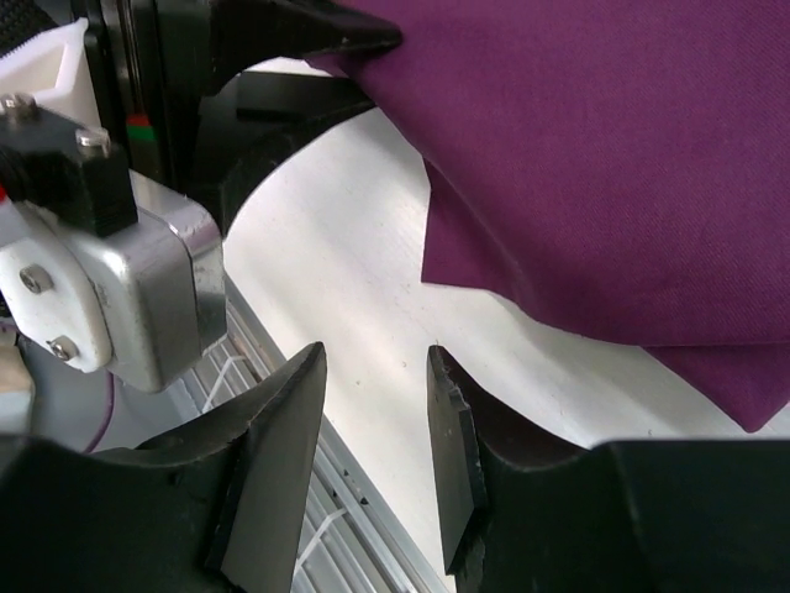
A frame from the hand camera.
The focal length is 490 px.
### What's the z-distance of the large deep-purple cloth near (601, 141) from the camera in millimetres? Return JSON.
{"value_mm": 150}

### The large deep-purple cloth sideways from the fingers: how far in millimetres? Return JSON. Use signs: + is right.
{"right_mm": 70}

